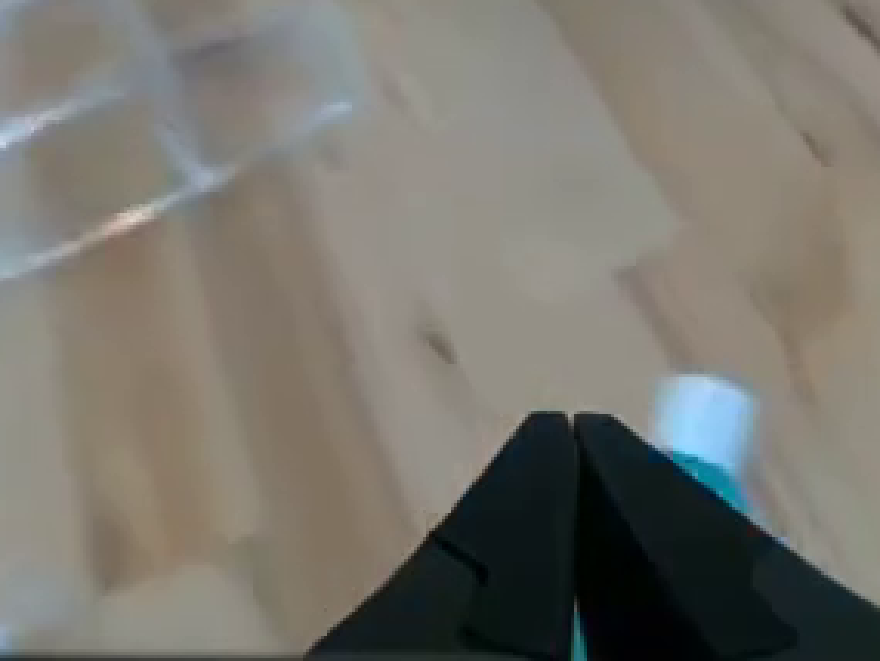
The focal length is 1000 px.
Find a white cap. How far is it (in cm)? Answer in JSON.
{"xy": [705, 406], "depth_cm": 24.1}
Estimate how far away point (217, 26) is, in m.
0.345
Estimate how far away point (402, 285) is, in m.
0.280
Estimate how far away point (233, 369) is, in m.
0.275
